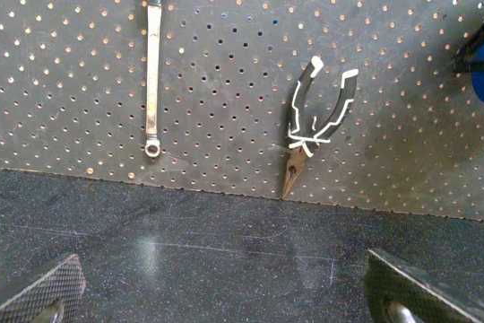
(1) Should the arm shift up or down, in the image from its camera, to be aimed at the scratched pegboard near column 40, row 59?
Solution: up
(2) Would the hand remain short of the scratched pegboard following a 0.4 m forward move along its axis? Yes or no?
Solution: no
(3) State whether the scratched pegboard appears left or right of the gripper.
Solution: left
